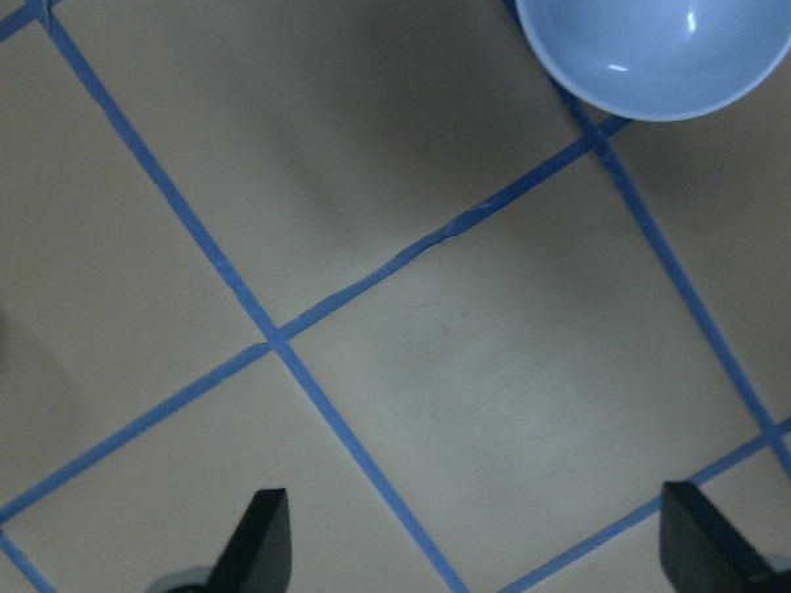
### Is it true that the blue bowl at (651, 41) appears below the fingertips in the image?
No.

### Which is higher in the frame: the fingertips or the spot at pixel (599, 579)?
In the frame, the fingertips appear higher than the spot at pixel (599, 579).

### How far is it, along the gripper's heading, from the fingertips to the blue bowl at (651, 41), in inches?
Roughly 7.9 in.

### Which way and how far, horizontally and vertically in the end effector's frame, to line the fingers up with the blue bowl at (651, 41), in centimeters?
It's 11.3 cm to the right and 17.0 cm up in the gripper's frame.

